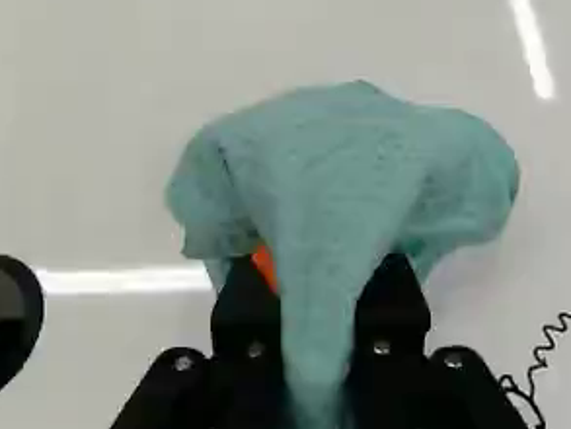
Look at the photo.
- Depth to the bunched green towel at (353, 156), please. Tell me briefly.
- From the lens, the bunched green towel at (353, 156) is about 136 millimeters away.
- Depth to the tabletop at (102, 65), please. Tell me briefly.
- From the lens, the tabletop at (102, 65) is about 353 millimeters away.
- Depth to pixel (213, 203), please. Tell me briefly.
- From the lens, pixel (213, 203) is about 161 millimeters away.
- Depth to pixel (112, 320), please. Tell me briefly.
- From the lens, pixel (112, 320) is about 290 millimeters away.
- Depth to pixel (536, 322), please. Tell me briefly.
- From the lens, pixel (536, 322) is about 262 millimeters away.
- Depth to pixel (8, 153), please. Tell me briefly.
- From the lens, pixel (8, 153) is about 337 millimeters away.
